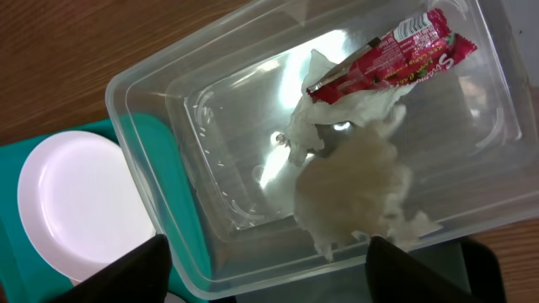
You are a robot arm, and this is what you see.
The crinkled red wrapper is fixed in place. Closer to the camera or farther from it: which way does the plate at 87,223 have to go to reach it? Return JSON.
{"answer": "closer"}
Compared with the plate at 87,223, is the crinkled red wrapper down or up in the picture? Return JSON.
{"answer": "up"}
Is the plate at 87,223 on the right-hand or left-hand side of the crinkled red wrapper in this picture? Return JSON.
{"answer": "left"}
